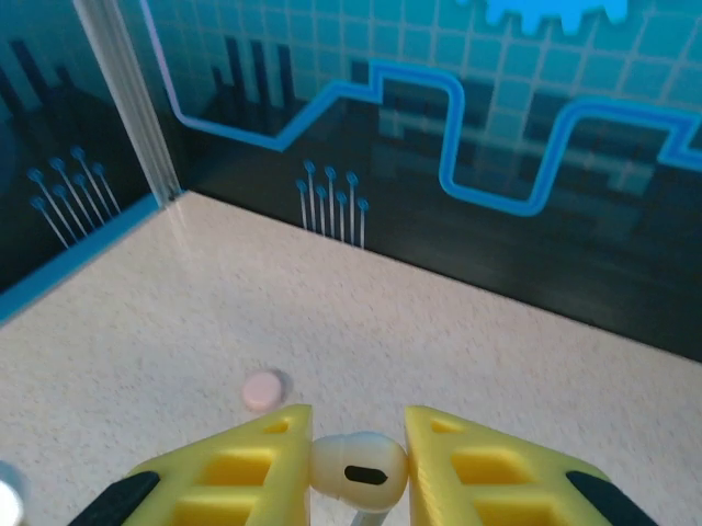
Q1. Looking at this photo, what's the depth of the small pinkish disc @ (x=263, y=390)?
A1. 50.2 cm

Q2. Give the depth of the white earbud @ (x=355, y=468) relative to the camera.
A2. 8.6 cm

Q3. Depth-wise, which is further back, the spot at (x=511, y=455) or the spot at (x=436, y=110)?
A3. the spot at (x=436, y=110)

Q4. Depth estimate for the spot at (x=590, y=212), please.
A4. 49.0 cm

Q5. How far is the white earbud @ (x=355, y=468) located from the small pinkish disc @ (x=263, y=390)?
A5. 44.1 cm

Q6. Tell me the distance between the camera and the spot at (x=350, y=402).
A6. 50.9 cm

Q7. Kindly provide the distance between the spot at (x=350, y=402) and the spot at (x=511, y=455).
A7. 46.0 cm

Q8. Does the spot at (x=593, y=387) lie beyond 30 cm of the camera?
A8. yes

